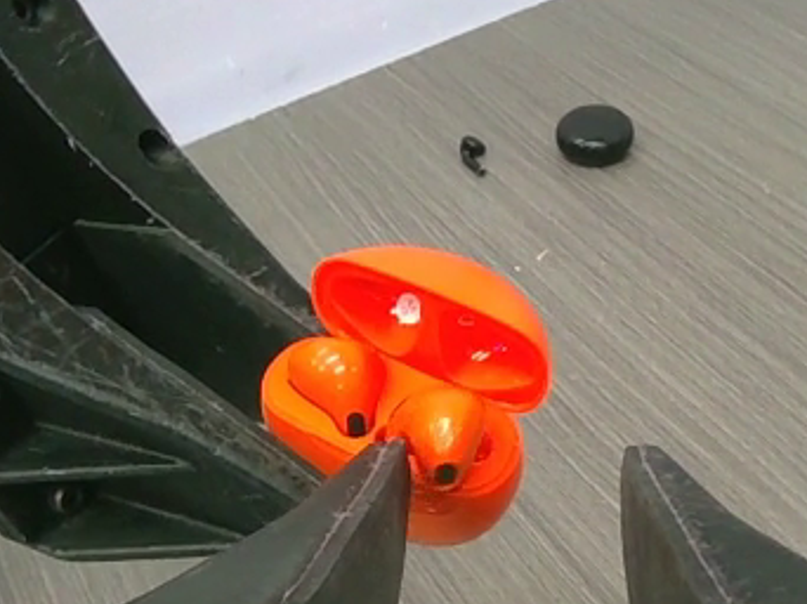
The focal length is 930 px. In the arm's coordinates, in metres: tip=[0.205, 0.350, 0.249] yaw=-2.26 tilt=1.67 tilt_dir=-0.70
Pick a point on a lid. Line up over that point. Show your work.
Lid: pixel (430, 307)
Going straight down, the gripper lands at: (516, 509)
Error right in the image ≈ -0.014 m
Error up in the image ≈ 0.025 m
Image right, in the arm's axes = (cos(yaw), sin(yaw)) = (cos(-2.26), sin(-2.26)) = (-0.636, -0.772)
Image up, in the arm's axes = (-sin(yaw), cos(yaw)) = (0.772, -0.636)
Move = error right × image right + error up × image up = -0.014 × (-0.636, -0.772) + 0.025 × (0.772, -0.636) = (0.028, -0.005) m
Goal = tip + move = (0.205, 0.350) + (0.028, -0.005) = (0.233, 0.345) m
Length of the move = √(0.028² + (-0.005)²) = 0.028 m
Lined up to begin with (within 0.02 m)? 0.028 ≥ 0.02, so no
